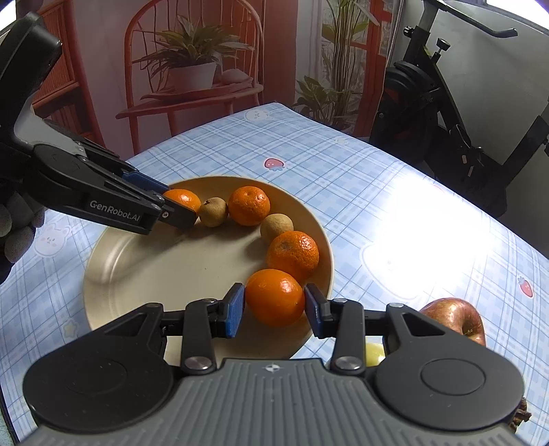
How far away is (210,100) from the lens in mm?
698

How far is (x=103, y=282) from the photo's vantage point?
0.170 metres

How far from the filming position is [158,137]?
717mm

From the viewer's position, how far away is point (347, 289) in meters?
0.191

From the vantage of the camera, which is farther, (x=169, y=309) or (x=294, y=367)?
(x=169, y=309)

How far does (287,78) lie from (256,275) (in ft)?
2.573

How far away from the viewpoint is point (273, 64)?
68.8 cm

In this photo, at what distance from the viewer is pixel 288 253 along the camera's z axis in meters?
0.175

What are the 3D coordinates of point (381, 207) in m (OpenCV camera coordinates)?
(0.118, -0.022, 0.261)

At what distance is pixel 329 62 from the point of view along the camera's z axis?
729 mm

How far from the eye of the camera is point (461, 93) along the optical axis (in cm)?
80.2

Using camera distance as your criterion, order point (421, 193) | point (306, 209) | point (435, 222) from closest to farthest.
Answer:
point (306, 209) < point (435, 222) < point (421, 193)

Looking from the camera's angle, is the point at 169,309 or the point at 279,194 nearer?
the point at 169,309

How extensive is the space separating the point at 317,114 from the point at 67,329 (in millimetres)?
923

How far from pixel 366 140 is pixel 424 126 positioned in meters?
0.283

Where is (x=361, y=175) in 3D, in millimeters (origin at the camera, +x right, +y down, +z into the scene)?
(109, -64, 302)

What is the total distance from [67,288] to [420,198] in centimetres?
39.8

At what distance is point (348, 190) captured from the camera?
11.00 inches

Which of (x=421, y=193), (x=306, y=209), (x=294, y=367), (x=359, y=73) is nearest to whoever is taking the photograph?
(x=294, y=367)

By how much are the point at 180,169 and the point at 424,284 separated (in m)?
0.299

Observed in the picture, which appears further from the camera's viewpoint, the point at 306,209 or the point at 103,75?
the point at 103,75

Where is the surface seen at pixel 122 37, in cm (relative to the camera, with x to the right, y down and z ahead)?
(-40.2, -50.8, 45.5)

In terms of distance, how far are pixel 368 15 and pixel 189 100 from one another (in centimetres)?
68.1
